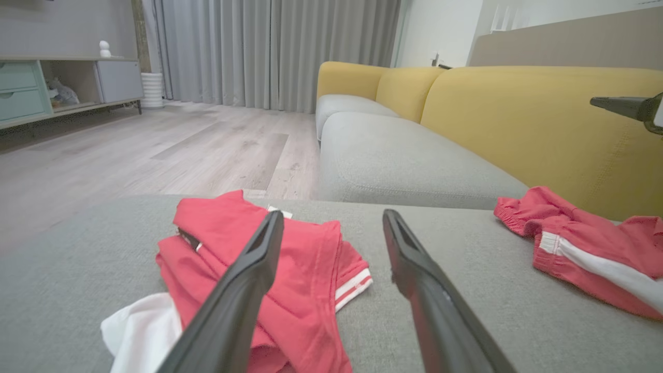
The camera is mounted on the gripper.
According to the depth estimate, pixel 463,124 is 1130 mm from the camera.
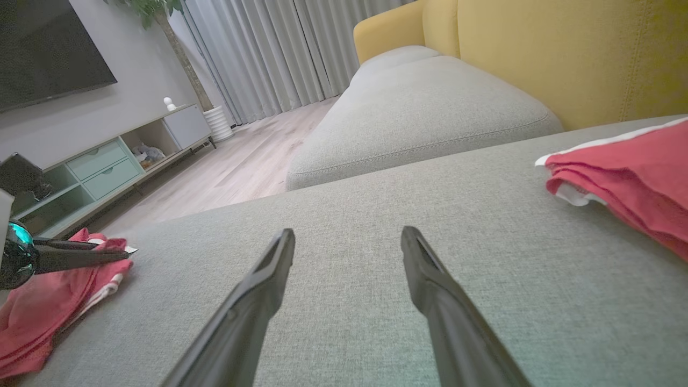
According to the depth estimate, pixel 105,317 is 247 mm from the camera.
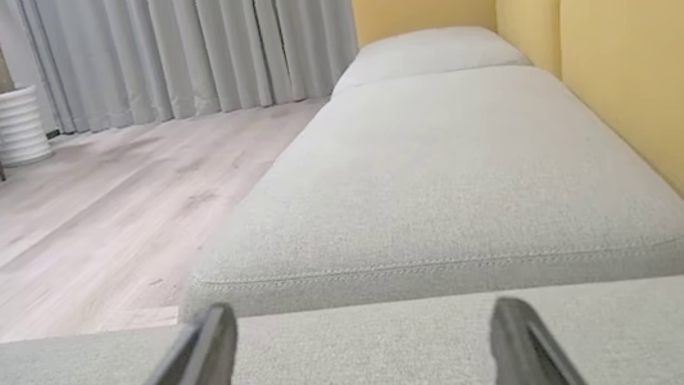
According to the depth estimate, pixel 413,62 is 1880 mm from the camera.
